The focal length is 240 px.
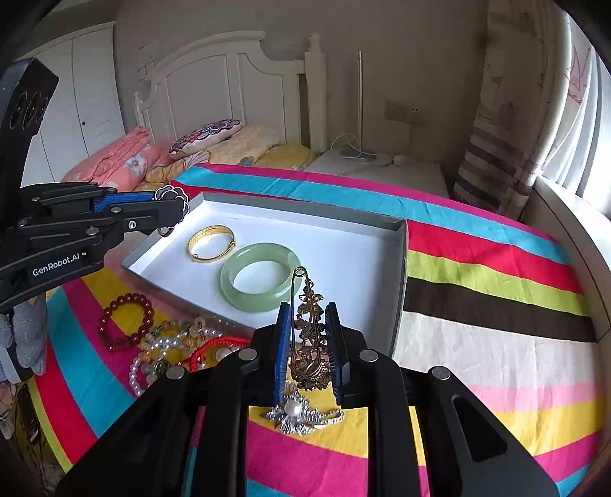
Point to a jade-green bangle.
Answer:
[260, 277]

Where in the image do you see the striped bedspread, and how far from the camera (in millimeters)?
(497, 268), 222 millimeters

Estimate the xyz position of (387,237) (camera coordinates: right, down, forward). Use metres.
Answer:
(0.093, -0.017, 0.261)

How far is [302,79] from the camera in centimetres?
84.9

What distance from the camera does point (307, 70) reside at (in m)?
0.788

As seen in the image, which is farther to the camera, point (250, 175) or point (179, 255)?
point (250, 175)

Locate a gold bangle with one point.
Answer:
(211, 243)

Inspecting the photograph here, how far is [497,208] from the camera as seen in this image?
550 millimetres

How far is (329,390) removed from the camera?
0.149 metres

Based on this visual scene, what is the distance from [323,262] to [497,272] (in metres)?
0.219

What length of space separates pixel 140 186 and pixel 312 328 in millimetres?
1235

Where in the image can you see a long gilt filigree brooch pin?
(308, 321)

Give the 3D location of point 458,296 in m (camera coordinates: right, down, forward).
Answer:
(0.153, 0.045, 0.200)

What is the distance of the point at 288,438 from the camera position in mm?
122

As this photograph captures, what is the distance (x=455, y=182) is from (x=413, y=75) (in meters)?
0.490

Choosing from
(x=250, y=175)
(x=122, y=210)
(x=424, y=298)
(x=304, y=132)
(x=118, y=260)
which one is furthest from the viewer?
(x=304, y=132)

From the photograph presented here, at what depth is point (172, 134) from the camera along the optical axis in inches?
51.47

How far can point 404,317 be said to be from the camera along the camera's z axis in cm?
19.1

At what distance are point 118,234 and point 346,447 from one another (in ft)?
0.614

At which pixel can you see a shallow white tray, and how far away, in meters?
(401, 245), 0.230 meters

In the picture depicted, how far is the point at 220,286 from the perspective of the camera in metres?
0.225

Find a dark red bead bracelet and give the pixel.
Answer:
(126, 321)

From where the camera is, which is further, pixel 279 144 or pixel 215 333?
pixel 279 144
